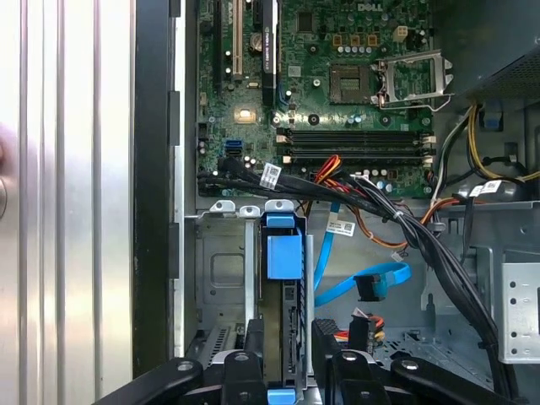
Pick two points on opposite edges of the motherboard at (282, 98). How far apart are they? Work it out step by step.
Real size ≈ 21.7 cm
Edges: (198, 98), (413, 98)
Apparent size = 413 - 198 = 215 px
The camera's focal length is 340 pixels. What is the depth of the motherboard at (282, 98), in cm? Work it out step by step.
Distance from the camera = focal length × real size / apparent size = 340 × 21.7 / 215 = 34.3 cm
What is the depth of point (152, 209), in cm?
18.5
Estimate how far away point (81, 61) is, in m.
0.364
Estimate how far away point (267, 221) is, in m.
0.200
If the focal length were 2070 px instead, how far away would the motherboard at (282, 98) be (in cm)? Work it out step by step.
Distance from the camera = focal length × real size / apparent size = 2070 × 21.7 / 215 = 208.9 cm
